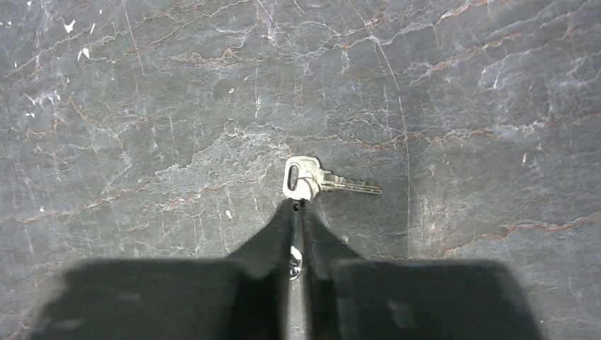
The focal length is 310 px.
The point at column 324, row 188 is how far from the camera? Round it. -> Roughly 17 cm.
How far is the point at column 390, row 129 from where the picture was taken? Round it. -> Close to 16 cm.
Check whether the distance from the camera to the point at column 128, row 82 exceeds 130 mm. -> yes
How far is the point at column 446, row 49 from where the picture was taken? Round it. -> Roughly 15 cm.
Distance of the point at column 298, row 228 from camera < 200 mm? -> yes
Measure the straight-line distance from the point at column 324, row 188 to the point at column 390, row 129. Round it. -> Somewhere around 5 cm.
